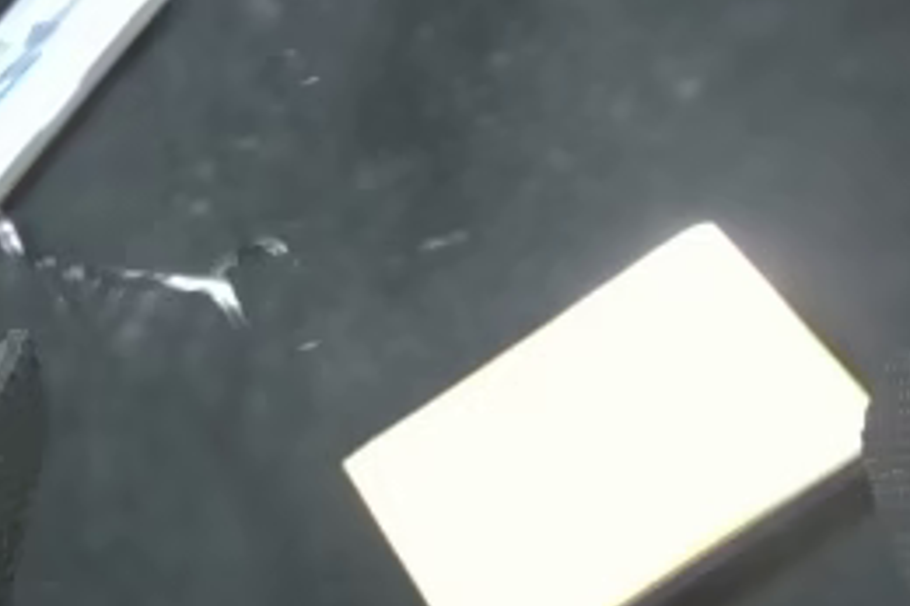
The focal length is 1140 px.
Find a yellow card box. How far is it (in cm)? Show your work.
Pixel: (607, 446)
Edge pixels: (414, 583), (801, 324)
Size in the image = √((801 − 414)² + (583 − 324)²) = 466 px
Real size ≈ 9.8 cm
Depth = focal length × real size / size in the image = 1140 × 9.8 / 466 = 24.0 cm
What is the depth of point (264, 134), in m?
0.320
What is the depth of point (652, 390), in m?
0.242
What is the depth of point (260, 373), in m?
0.293
